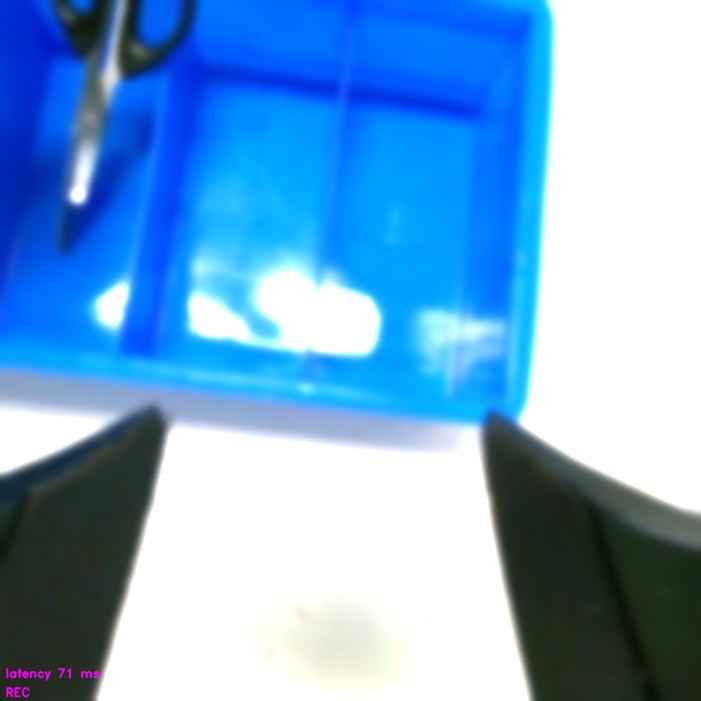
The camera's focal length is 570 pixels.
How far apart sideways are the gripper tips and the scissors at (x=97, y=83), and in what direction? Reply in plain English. I'd say 0.109 meters to the left.
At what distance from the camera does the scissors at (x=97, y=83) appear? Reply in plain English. 0.261 meters, roughly.
